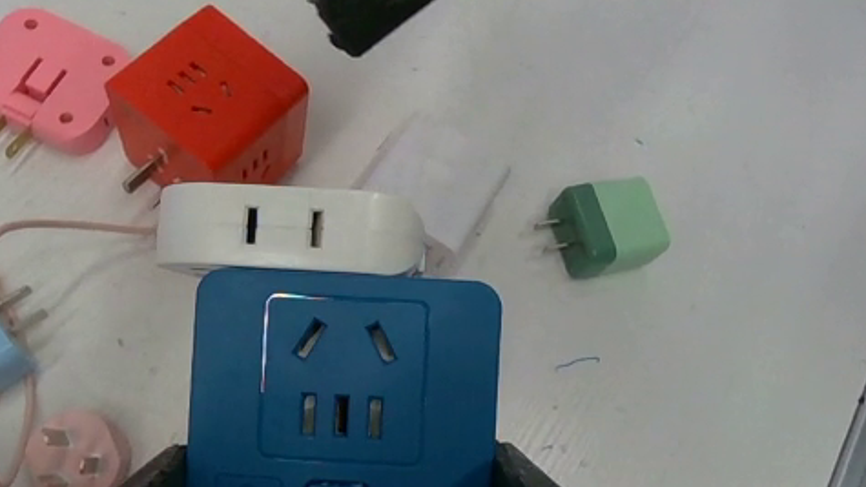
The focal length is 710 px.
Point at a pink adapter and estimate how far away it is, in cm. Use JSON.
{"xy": [37, 75], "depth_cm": 31.9}
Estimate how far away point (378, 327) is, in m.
0.136
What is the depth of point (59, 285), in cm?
30.6
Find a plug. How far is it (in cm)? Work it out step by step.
Position in the image: (345, 389)
Opposite edges: (191, 418), (493, 436)
Size in pixels = sqrt((493 - 191)**2 + (436 - 418)**2) = 303 px
Actual size ~ 5.7 cm
Depth = focal length * actual size / size in pixels = 710 * 5.7 / 303 = 13.4 cm
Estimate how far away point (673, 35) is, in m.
0.414
